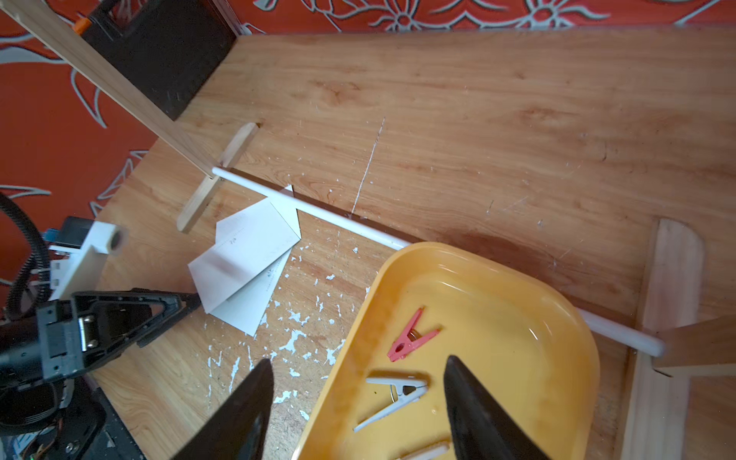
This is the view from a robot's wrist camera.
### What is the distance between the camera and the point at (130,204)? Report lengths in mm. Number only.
532

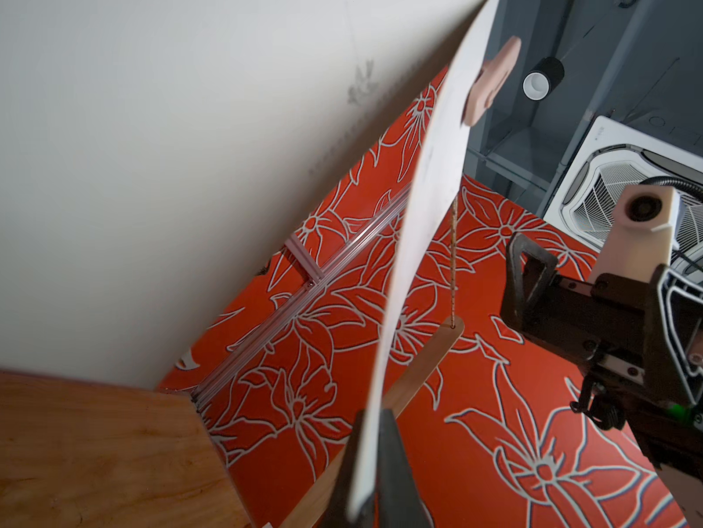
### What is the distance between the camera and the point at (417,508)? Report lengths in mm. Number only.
60

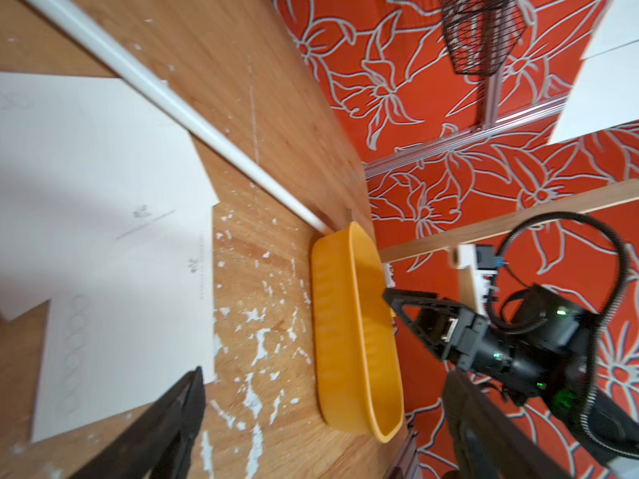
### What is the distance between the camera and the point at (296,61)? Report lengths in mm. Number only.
500

